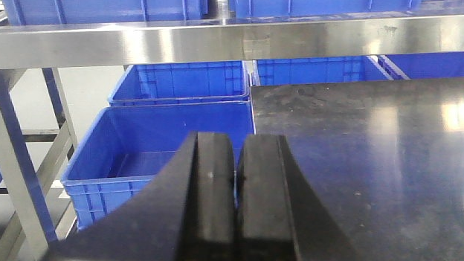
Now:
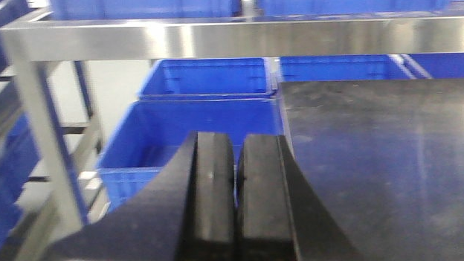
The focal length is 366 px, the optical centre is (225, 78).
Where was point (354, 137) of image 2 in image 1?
[327, 143]
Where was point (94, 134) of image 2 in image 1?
[66, 141]
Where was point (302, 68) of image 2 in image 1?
[279, 69]
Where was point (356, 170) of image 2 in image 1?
[328, 179]
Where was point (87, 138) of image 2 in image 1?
[59, 145]
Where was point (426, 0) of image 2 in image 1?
[398, 0]
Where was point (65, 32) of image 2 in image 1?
[23, 37]
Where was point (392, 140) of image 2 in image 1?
[366, 146]
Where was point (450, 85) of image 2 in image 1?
[423, 86]
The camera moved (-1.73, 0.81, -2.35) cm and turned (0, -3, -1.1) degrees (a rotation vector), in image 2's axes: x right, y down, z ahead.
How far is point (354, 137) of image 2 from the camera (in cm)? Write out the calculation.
Match in image 1: (327, 143)
Lens distortion: small
Corrected for the turn = (327, 143) rotated by (0, 3, 1.1) degrees = (347, 146)
Disparity in y = 146 - 137 = 9 px, too small to triangulate
Estimated depth ~ 46.4 cm
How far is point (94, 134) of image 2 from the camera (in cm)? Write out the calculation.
Match in image 1: (66, 141)
Lens distortion: small
Corrected for the turn = (66, 141) rotated by (0, 3, 1.1) degrees = (87, 137)
Disparity in x = 87 - 94 = -7 px, too small to triangulate
Estimated depth ~ 150.1 cm
